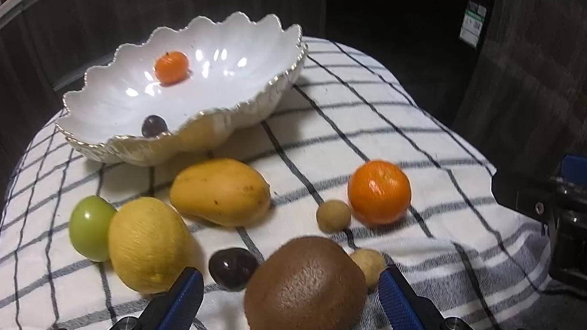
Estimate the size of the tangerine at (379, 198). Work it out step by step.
Real span ≈ 4.4 cm
Endpoints: (379, 160), (379, 224)
Span in the image = 224 − 160 = 64 px
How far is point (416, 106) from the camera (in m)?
0.28
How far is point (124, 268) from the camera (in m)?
0.12
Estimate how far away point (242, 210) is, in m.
0.17
